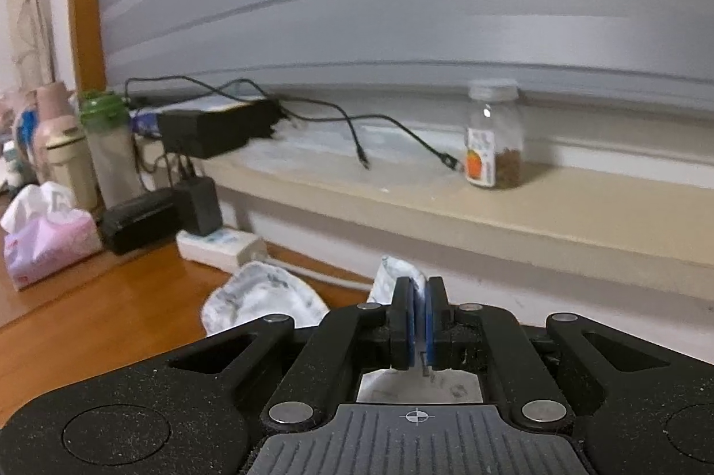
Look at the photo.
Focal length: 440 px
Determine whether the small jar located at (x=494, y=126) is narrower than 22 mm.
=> no
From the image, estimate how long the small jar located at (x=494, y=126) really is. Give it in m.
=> 0.086
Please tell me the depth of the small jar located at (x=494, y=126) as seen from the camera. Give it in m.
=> 0.337
